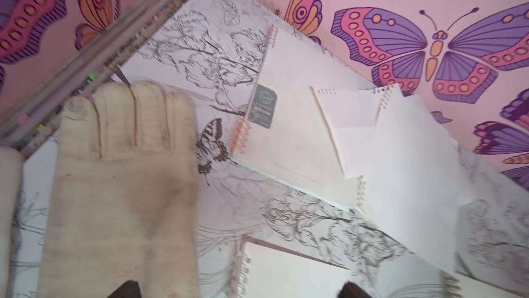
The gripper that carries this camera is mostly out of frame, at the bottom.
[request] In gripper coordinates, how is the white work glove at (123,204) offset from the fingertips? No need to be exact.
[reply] 111 millimetres to the left, 21 millimetres down, 100 millimetres forward
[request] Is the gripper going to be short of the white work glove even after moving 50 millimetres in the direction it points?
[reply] Yes
